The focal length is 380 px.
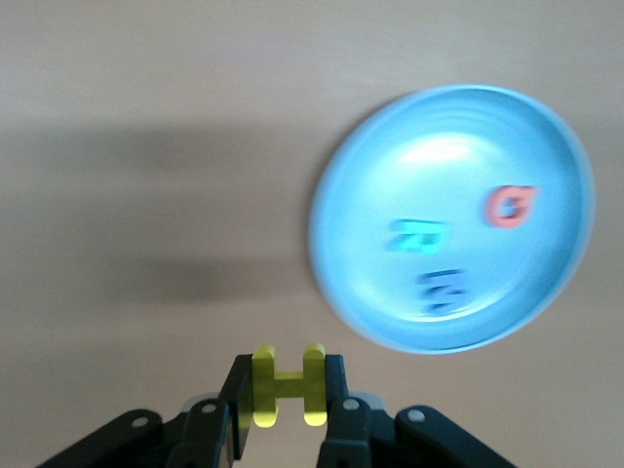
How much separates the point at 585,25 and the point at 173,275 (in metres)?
0.34

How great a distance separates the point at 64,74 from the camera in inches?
9.42

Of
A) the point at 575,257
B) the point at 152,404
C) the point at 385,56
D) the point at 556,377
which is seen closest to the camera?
the point at 385,56

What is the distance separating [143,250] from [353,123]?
0.581 ft

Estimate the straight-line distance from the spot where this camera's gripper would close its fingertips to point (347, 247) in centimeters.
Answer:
12.9

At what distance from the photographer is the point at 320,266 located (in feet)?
0.88

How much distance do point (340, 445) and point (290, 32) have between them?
23.7 cm

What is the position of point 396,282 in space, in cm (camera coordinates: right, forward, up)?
(6.4, 29.2, -3.6)

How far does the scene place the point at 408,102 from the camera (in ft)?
0.78

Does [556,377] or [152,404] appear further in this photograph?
[556,377]

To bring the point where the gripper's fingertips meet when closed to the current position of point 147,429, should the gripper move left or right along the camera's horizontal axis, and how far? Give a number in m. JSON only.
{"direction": "left", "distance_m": 0.036}

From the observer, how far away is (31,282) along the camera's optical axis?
27.8 centimetres

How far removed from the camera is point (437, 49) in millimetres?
251

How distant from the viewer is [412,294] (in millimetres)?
296

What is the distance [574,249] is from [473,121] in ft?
0.41

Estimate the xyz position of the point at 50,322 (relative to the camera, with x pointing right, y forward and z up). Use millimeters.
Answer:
(-204, 289, -67)

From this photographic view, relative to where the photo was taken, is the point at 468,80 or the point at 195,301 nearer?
the point at 468,80

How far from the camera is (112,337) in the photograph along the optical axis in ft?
0.97

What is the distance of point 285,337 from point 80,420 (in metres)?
0.19

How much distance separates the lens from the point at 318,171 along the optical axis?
269 millimetres

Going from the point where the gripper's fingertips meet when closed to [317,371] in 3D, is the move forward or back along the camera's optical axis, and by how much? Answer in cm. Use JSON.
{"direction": "back", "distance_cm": 2.2}

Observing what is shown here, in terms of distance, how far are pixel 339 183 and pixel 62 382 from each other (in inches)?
10.87

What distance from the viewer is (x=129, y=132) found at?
0.828 feet

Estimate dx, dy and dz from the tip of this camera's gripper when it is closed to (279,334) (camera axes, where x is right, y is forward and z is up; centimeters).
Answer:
(-1.7, 14.2, -2.1)

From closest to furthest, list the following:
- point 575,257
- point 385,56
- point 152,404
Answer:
1. point 385,56
2. point 575,257
3. point 152,404

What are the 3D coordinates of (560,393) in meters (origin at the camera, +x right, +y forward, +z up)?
(0.228, 0.346, -0.146)

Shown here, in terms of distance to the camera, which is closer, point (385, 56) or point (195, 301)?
point (385, 56)
